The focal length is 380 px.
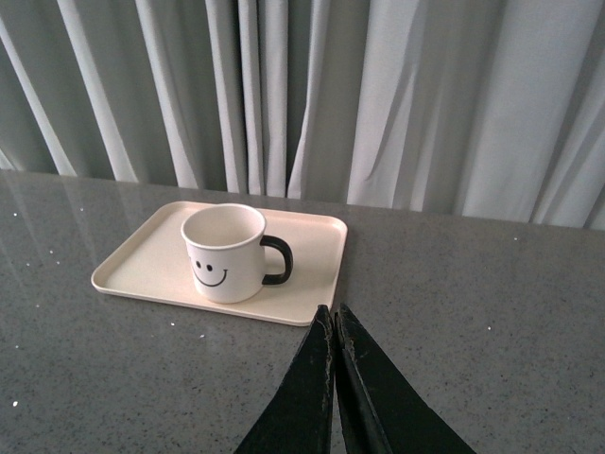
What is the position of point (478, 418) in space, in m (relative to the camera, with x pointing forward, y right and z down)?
(0.326, 0.154, 0.164)

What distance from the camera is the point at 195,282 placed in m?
0.448

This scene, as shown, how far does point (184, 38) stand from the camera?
57.7cm

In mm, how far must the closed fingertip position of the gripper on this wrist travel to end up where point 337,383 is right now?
18

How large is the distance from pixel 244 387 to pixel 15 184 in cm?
66.4

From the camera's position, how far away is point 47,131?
0.701 m

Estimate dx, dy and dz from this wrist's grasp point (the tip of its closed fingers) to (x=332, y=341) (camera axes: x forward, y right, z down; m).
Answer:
(-0.017, -0.001, 0.002)

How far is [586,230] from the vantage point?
581 millimetres

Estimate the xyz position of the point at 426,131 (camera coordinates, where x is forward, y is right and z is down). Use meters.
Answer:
(0.549, 0.181, -0.146)

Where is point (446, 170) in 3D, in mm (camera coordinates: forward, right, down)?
(597, 229, -96)

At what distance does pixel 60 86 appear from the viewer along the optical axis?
672 mm

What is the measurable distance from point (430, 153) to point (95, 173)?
65.4 centimetres

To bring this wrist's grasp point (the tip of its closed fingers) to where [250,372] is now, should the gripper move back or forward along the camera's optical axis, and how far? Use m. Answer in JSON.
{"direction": "forward", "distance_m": 0.266}

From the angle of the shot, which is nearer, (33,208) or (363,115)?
(363,115)

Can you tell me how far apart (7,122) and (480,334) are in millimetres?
889

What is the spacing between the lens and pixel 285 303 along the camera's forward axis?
0.445m

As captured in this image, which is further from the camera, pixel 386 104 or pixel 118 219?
pixel 118 219

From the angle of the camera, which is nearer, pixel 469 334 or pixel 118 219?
pixel 469 334

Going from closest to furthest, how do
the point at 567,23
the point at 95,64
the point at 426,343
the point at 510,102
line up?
the point at 426,343 < the point at 567,23 < the point at 510,102 < the point at 95,64

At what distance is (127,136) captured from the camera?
674 mm

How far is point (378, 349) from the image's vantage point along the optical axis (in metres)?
0.080

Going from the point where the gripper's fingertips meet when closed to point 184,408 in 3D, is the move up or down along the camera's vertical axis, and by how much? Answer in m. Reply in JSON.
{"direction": "down", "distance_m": 0.136}

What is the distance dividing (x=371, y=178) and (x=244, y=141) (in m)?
0.222

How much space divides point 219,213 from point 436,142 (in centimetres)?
33.2

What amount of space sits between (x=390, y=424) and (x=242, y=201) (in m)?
0.621

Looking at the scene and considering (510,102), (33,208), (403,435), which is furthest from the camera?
(33,208)

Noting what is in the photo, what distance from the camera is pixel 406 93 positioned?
0.503 metres
